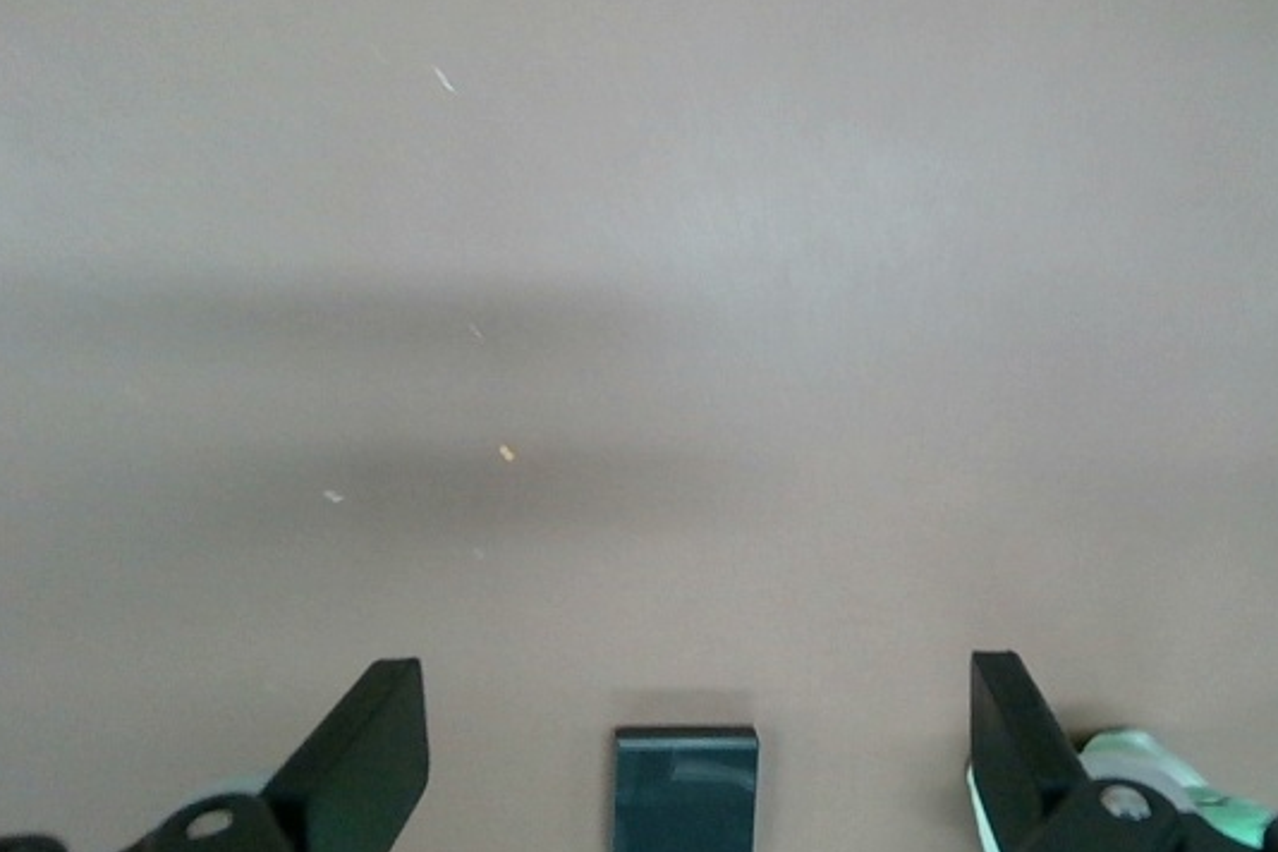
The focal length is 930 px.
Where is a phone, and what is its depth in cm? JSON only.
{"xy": [685, 805], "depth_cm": 45.0}
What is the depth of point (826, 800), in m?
0.477
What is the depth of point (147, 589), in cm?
42.3
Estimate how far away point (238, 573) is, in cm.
42.7
